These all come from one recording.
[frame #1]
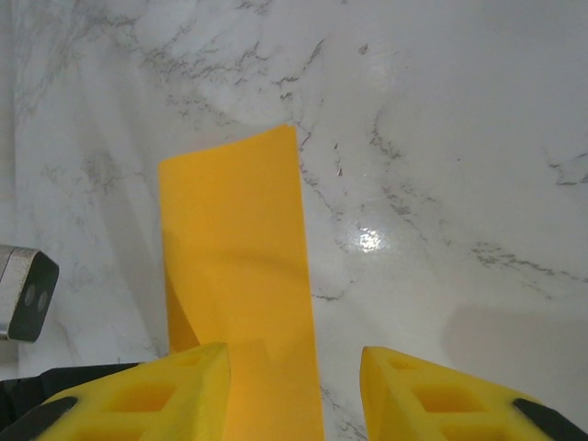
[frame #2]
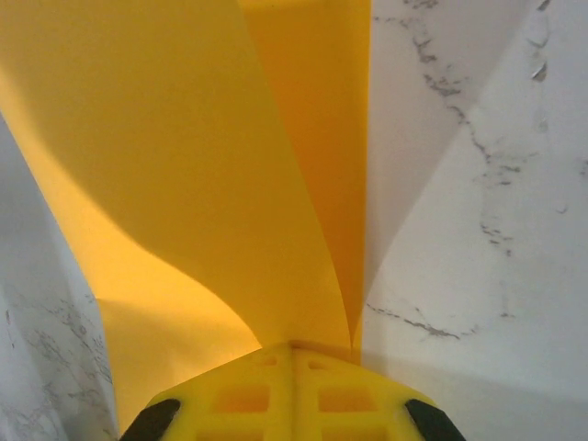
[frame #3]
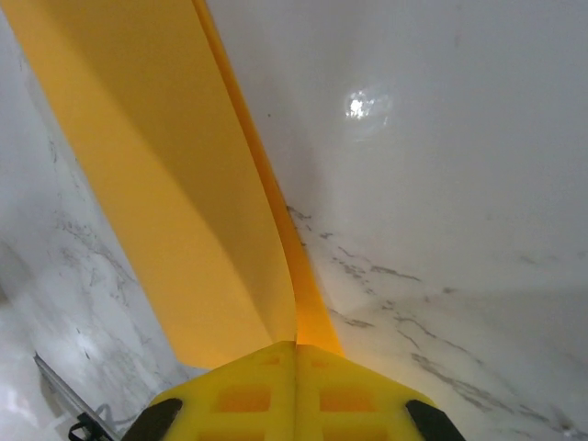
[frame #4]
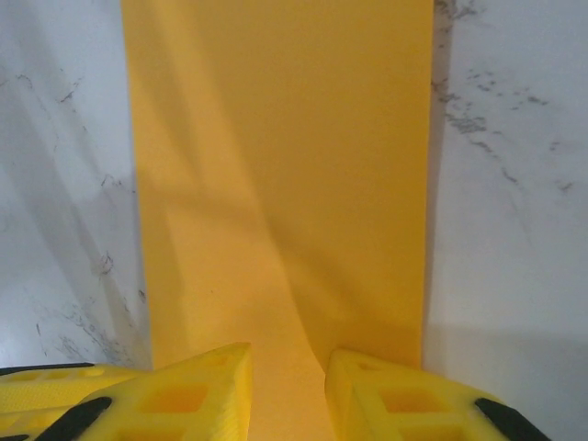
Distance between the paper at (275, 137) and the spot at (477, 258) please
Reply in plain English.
The Euclidean distance from the paper at (275, 137) to the spot at (477, 258) measures 2.1 inches.

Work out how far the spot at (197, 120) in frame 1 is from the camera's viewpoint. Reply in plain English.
The camera depth at the spot at (197, 120) in frame 1 is 8.0 inches.

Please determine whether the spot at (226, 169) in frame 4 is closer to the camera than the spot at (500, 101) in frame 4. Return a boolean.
false

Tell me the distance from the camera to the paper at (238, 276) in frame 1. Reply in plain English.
The camera sees the paper at (238, 276) in frame 1 at a depth of 7.1 inches.

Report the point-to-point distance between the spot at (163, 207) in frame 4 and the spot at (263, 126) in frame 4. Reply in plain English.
Measured in 3D, the distance from the spot at (163, 207) in frame 4 to the spot at (263, 126) in frame 4 is 2.0 inches.

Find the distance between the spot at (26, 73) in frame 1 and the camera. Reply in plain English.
The camera is separated from the spot at (26, 73) in frame 1 by 18.4 inches.

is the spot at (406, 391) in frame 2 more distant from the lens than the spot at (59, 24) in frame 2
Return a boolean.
false

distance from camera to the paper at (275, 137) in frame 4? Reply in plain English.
The picture puts the paper at (275, 137) in frame 4 at a depth of 3.5 inches.

